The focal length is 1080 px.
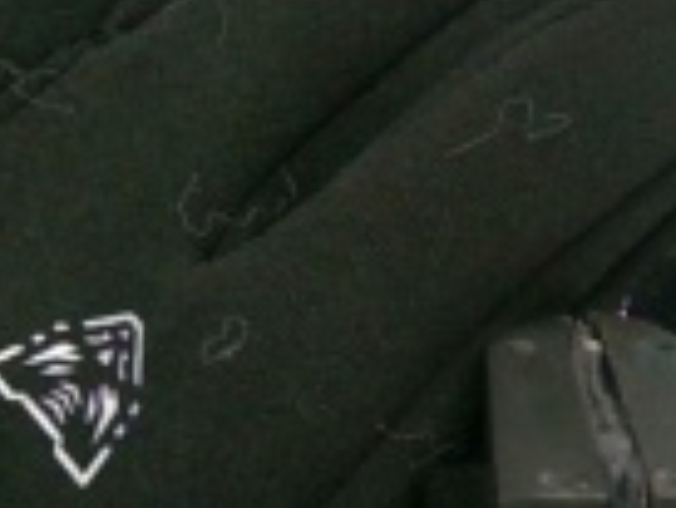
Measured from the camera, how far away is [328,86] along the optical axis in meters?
0.132

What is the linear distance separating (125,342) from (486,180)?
0.129 feet

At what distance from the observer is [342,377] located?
0.100 m

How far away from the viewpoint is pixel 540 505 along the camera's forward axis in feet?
0.251

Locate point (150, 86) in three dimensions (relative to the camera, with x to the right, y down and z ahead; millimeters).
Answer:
(-21, -19, 129)

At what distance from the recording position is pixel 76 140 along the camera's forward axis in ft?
0.418

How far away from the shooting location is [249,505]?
9.5 centimetres

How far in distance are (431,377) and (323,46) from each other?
46 millimetres

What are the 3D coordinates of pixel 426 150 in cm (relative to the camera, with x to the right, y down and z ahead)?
(1.0, -1.1, 11.2)

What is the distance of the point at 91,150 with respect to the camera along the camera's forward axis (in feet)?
0.412

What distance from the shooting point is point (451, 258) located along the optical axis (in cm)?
10.8

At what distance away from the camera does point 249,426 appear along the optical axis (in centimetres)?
9.8

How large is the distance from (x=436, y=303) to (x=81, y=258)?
0.037 m

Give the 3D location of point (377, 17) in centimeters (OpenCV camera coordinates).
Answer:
(0.5, -2.9, 13.4)

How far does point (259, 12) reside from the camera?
131mm

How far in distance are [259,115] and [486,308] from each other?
0.121 feet
